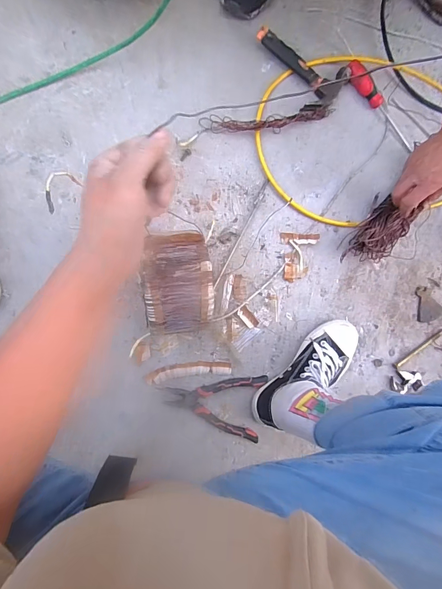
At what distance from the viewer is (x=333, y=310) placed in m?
0.690

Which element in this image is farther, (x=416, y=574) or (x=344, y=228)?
(x=344, y=228)

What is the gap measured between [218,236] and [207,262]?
0.181 m

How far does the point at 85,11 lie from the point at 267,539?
2.698 ft

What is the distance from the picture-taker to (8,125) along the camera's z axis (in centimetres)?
59.5

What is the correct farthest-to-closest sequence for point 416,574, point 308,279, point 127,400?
point 308,279 > point 127,400 > point 416,574

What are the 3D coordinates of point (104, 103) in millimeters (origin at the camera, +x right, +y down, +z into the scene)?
(-213, -351, 626)

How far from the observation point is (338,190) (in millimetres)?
699

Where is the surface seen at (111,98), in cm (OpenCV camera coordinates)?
(-20.3, -36.2, 63.0)

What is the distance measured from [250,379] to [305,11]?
74.6 centimetres

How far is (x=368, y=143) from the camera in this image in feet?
2.345

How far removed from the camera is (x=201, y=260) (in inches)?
19.29

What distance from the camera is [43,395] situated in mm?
260

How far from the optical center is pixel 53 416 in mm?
272

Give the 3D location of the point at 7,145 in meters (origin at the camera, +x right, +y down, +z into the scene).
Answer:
(-0.372, -0.260, 0.596)

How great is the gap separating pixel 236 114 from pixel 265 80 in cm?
9.9

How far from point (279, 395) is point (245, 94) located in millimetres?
579

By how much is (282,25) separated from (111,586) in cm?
88.5

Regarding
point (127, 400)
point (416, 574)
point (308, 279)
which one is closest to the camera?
point (416, 574)

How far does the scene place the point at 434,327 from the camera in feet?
2.392

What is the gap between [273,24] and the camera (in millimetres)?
691

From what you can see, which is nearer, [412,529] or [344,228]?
[412,529]
